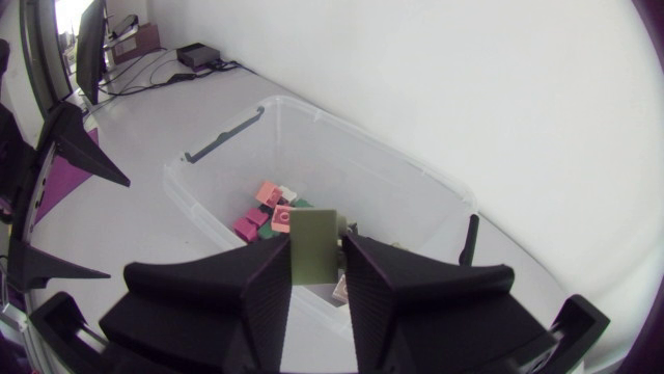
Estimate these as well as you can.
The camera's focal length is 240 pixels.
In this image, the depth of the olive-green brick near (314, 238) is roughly 9.4 centimetres.
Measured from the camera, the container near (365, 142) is 25.7 centimetres away.
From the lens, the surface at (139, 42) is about 128.9 centimetres away.
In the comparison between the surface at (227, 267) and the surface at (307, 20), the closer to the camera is the surface at (227, 267).
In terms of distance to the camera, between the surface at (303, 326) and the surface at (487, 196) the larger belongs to the surface at (487, 196).
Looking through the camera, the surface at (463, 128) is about 39.6 centimetres away.
